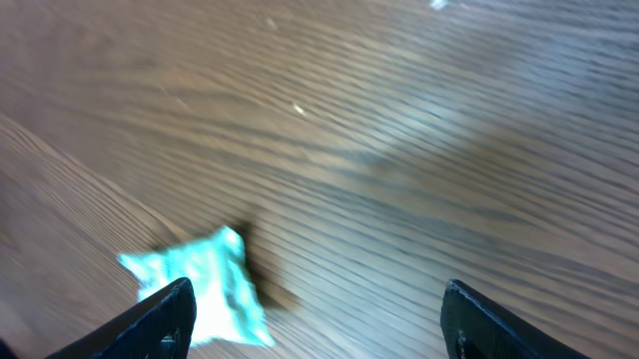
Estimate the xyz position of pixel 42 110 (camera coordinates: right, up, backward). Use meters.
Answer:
(-0.272, 0.068, -0.318)

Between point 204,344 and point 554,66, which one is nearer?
point 554,66

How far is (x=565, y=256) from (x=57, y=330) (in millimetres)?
527

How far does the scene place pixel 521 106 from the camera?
149mm

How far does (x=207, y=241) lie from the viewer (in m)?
0.243

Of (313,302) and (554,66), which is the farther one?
(313,302)

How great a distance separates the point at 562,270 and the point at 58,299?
495mm

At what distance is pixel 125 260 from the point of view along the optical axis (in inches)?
11.44

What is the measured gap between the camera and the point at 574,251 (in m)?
0.151

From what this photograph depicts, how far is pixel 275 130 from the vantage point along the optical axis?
0.208m

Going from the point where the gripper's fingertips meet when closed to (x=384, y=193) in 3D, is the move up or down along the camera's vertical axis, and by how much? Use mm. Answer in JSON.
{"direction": "up", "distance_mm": 26}

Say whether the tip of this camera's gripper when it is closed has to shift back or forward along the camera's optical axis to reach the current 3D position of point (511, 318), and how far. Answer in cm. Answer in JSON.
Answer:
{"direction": "back", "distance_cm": 2.6}

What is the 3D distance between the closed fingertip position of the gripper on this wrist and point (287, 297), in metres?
0.146

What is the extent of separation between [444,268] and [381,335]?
0.063 metres

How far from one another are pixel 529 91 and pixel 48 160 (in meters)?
0.419

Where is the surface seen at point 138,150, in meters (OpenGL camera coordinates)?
(-0.149, 0.023, -0.269)

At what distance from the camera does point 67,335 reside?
1.283 ft

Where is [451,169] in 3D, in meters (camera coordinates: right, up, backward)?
(0.070, 0.005, -0.167)

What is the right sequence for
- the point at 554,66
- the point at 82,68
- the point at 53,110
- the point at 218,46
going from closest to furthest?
the point at 554,66 → the point at 218,46 → the point at 82,68 → the point at 53,110

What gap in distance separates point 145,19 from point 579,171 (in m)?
0.286

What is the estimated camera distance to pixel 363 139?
18.4 cm

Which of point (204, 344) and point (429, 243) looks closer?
point (429, 243)

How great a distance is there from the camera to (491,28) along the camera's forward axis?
148 mm

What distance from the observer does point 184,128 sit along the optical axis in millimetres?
242

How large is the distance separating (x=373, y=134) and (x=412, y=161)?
2.6cm

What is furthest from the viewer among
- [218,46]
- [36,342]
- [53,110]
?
[36,342]

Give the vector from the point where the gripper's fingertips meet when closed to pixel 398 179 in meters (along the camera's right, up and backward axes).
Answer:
(0.046, 0.034, -0.086)
